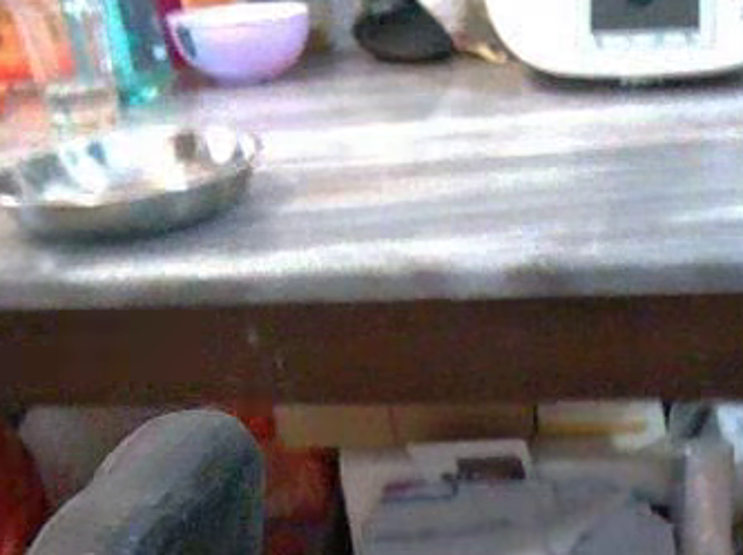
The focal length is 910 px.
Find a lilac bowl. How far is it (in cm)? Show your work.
Position in the image: (235, 43)
Opposite edges: (174, 46), (307, 39)
Size in pixels = sqrt((307 - 174)**2 + (46 - 39)**2) = 133 px
Actual size ~ 12.8 cm
Distance from the camera = focal length * actual size / size in pixels = 910 * 12.8 / 133 = 87.6 cm
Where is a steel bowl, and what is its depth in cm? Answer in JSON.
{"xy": [121, 170], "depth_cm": 57.8}
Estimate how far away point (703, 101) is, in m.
0.729
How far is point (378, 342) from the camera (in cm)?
49.4
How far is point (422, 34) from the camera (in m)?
0.942
